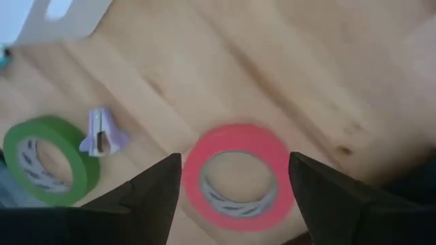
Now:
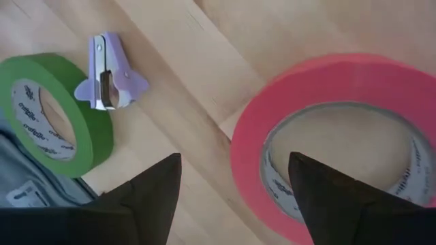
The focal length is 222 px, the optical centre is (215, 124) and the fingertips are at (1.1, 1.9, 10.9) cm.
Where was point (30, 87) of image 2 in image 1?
[32, 140]
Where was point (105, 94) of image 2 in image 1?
[99, 146]
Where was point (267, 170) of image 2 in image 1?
[204, 187]
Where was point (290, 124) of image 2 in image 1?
[214, 159]
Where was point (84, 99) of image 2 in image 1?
[85, 150]
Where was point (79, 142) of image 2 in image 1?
[76, 179]
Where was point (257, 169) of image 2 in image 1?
[198, 186]
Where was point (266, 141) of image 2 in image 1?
[200, 171]
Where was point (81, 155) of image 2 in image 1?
[76, 188]
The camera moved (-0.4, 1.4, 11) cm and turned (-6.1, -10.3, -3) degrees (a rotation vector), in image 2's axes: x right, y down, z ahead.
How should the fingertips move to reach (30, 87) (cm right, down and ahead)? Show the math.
In image 1: (32, 140)
Lens distortion: small
Corrected for the turn = (32, 140) rotated by (6.1, 10.3, 3) degrees = (91, 108)
Shift in x = 91 - 30 = 61 px
Pixels from centre = 91 - 215 = -124 px
Depth = (focal length · move right - pixels from centre · move ahead) / shift = (222 · (-0.4) - (-124) · 11) / 61 = (-88.8 - (-1364)) / 61 = 1275.2 / 61 = 20.9 cm
Right of the camera ≈ -17.7 cm
Down from the camera ≈ -3.5 cm
Offset = (right, down, depth) - fingertips = (-17.7, -3.5, 20.9) - (1.1, 1.9, 10.9) = (-18.8, -5.4, 10.0) cm
If I closed now, would that point be between the fingertips? no
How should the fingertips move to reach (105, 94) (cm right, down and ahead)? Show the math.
In image 1: (99, 146)
Lens distortion: small
Corrected for the turn = (99, 146) rotated by (6.1, 10.3, 3) degrees = (146, 117)
Shift in x = 146 - 105 = 41 px
Pixels from centre = 146 - 215 = -69 px
Depth = (focal length · move right - pixels from centre · move ahead) / shift = (222 · (-0.4) - (-69) · 11) / 41 = (-88.8 - (-759)) / 41 = 670.2 / 41 = 16.3 cm
Right of the camera = (x - centre x) · depth / focal length = (105 - 215) · 16.3 / 222 = -8.1 cm
Down from the camera = (y - centre y) · depth / focal length = (94 - 124) · 16.3 / 222 = -2.2 cm
Offset = (right, down, depth) - fingertips = (-8.1, -2.2, 16.3) - (1.1, 1.9, 10.9) = (-9.2, -4.1, 5.4) cm
If I closed now, would that point be between the fingertips? no
